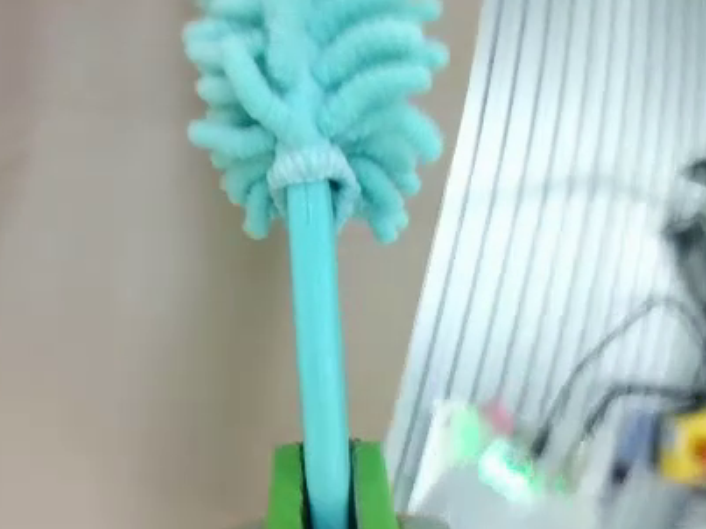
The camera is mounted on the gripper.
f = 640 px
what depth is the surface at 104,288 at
0.423 m

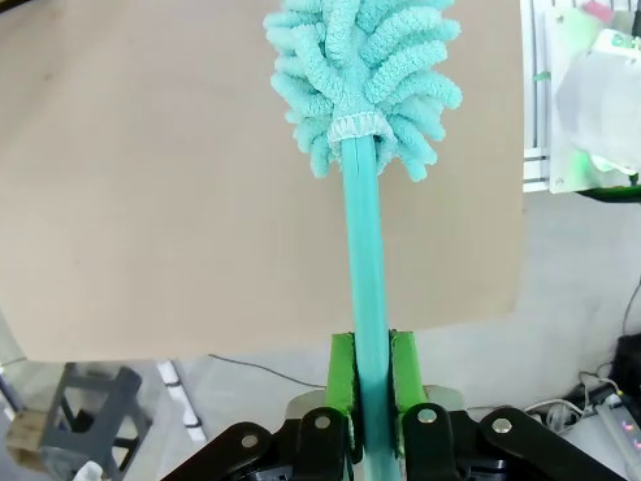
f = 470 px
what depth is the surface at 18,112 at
0.382 m

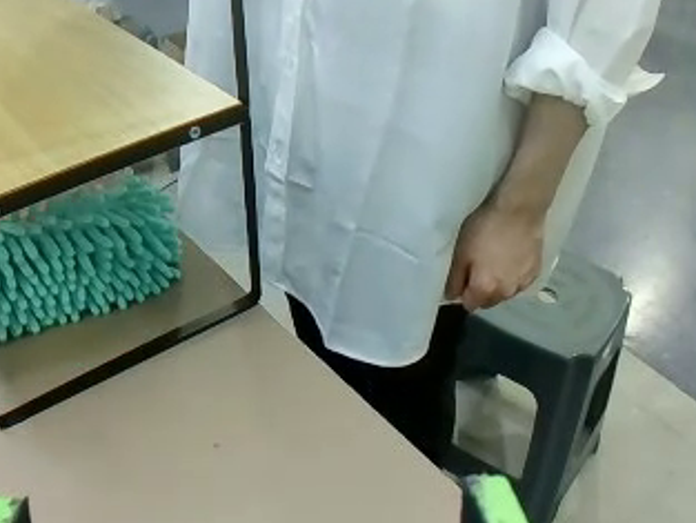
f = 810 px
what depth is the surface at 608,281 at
1.336 m

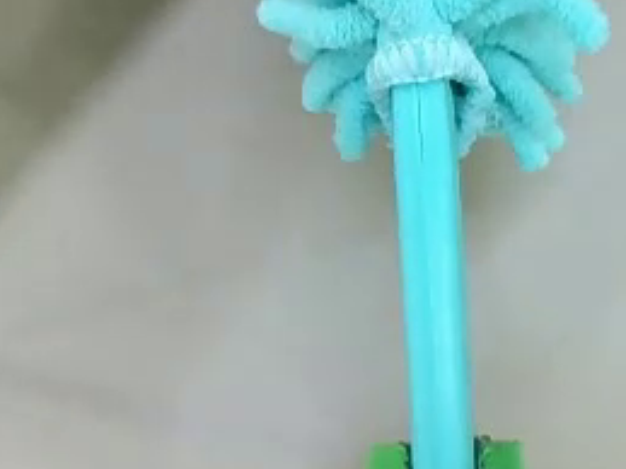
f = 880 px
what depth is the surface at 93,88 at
0.322 m

